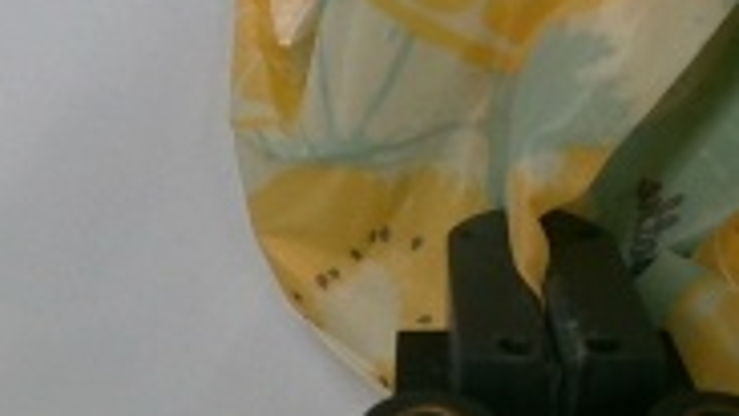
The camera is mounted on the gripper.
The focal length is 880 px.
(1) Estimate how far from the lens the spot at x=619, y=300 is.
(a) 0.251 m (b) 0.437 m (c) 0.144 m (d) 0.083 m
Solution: (d)
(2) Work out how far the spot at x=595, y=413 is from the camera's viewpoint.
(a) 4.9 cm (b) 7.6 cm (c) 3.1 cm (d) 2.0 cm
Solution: (b)
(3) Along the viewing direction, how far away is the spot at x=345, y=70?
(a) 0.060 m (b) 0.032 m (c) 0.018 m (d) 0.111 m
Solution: (d)
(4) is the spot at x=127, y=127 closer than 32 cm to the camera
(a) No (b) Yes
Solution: (b)
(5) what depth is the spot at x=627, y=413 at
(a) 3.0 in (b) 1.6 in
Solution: (a)
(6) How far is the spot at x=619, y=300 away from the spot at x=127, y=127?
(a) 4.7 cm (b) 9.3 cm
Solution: (b)
